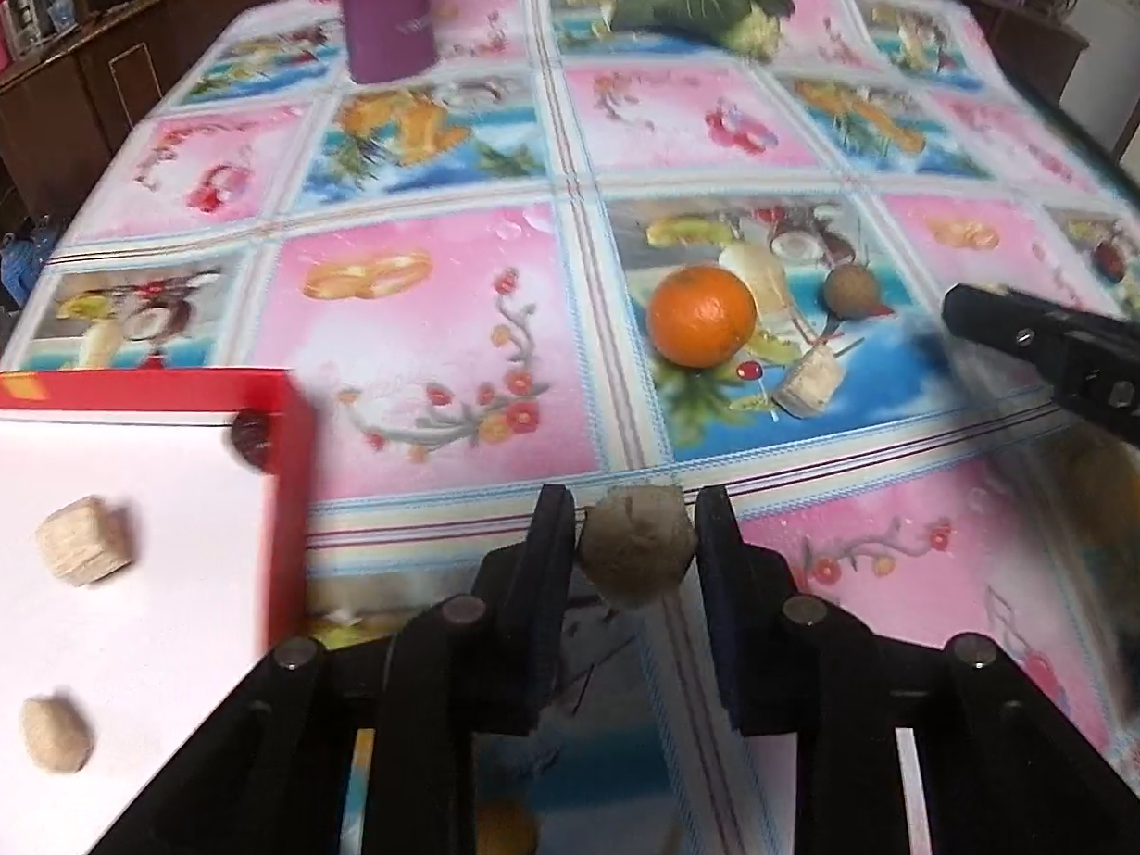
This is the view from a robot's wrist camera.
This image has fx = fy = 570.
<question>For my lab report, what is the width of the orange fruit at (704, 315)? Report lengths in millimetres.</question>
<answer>~33 millimetres.</answer>
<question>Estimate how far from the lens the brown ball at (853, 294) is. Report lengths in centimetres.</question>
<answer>~20.3 centimetres.</answer>
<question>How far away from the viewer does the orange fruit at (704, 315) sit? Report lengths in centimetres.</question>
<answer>~17.5 centimetres.</answer>
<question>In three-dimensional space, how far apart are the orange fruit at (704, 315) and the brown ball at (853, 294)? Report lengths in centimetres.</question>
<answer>~6.8 centimetres.</answer>
